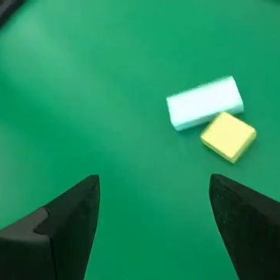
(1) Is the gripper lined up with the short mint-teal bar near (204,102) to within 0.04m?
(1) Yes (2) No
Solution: (2) No
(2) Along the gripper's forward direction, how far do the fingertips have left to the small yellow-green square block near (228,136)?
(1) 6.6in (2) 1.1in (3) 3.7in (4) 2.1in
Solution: (3) 3.7in
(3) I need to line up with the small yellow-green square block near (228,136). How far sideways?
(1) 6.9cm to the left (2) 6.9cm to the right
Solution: (2) 6.9cm to the right
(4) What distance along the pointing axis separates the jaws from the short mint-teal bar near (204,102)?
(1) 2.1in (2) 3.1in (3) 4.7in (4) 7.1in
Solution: (3) 4.7in
